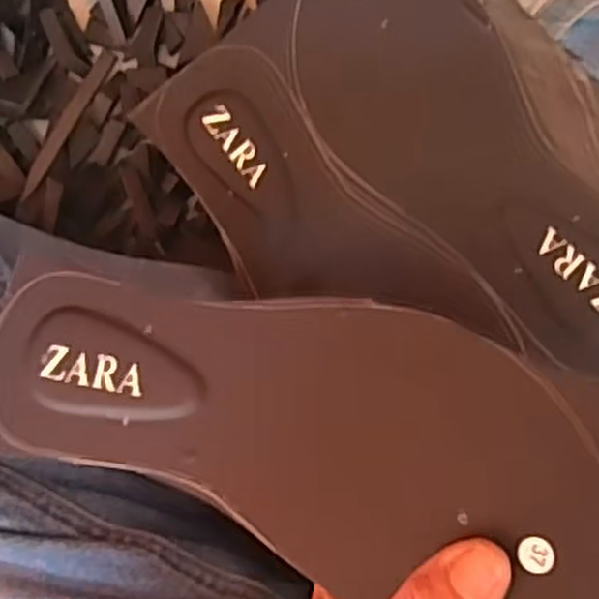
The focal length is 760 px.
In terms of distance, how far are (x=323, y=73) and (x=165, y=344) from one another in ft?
0.539

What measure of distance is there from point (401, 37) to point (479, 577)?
0.808ft

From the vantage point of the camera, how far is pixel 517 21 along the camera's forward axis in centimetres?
34.9

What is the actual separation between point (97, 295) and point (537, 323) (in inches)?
7.74

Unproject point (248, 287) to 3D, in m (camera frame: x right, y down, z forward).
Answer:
(-0.026, -0.006, 0.385)

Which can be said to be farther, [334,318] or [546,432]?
[334,318]

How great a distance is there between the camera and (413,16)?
36.0 centimetres

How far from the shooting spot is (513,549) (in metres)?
0.245

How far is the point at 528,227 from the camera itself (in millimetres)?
352

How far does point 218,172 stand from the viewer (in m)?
0.390

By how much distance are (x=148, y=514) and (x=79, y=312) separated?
0.334 feet

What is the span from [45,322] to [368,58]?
195 mm

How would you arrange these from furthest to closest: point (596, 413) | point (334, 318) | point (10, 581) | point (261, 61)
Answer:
1. point (261, 61)
2. point (10, 581)
3. point (334, 318)
4. point (596, 413)

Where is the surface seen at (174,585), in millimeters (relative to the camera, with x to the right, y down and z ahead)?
(-53, 122, 339)

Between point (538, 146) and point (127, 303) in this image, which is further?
point (538, 146)

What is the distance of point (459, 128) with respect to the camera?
0.359 m

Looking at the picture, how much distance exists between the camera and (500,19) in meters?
0.351

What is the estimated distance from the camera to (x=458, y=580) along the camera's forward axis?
23.9 cm

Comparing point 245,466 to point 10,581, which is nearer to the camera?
point 245,466

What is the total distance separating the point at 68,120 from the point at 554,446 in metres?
0.313

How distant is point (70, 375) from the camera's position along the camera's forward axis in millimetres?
308

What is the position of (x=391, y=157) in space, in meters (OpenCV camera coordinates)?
(0.045, -0.070, 0.370)

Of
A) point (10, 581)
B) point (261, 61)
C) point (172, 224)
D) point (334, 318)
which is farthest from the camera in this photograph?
point (172, 224)
